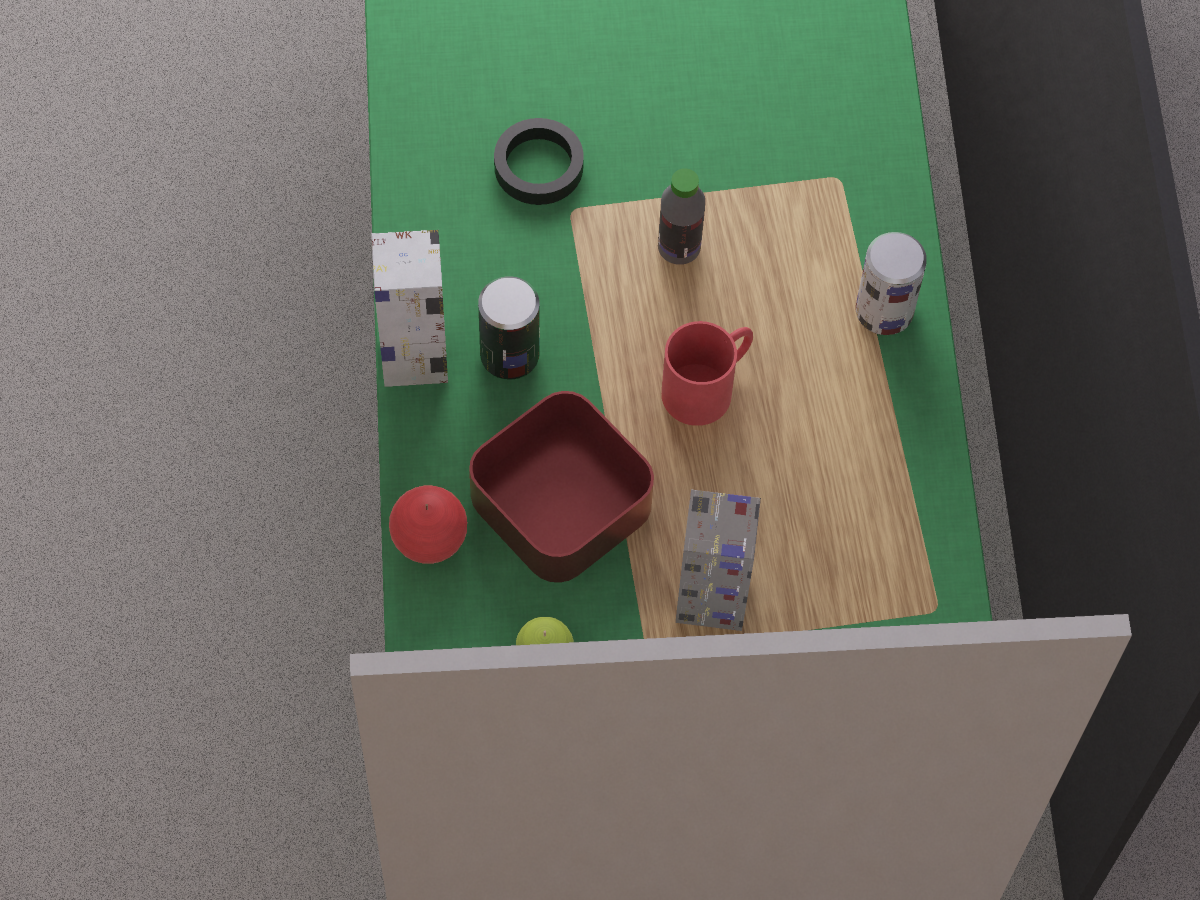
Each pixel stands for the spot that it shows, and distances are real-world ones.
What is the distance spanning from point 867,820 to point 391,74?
3.522 feet

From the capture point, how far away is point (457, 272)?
3.11m

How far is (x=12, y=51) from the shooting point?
4240 mm

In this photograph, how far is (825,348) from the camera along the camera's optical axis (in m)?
3.08

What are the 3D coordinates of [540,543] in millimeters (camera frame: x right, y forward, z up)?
(-64, 2958, -101)

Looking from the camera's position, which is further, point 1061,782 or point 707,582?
point 1061,782

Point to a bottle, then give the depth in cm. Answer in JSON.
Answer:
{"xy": [681, 218], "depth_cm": 303.2}

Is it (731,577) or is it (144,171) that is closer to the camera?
(731,577)

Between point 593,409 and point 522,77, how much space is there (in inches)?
19.08

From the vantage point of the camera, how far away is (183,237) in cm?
409.7

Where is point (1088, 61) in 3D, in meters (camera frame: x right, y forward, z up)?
(0.585, 3.289, 0.465)

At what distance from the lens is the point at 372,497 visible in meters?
3.91

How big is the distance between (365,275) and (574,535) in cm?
120.9

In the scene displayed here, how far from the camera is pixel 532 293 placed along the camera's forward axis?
9.710ft

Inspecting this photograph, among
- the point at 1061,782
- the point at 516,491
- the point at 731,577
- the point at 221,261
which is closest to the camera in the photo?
the point at 731,577

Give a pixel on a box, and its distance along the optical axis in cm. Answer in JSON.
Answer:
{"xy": [410, 307], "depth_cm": 288.9}

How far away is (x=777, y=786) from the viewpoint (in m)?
2.64

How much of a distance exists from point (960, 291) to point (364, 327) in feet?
2.90

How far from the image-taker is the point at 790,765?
2.59 metres
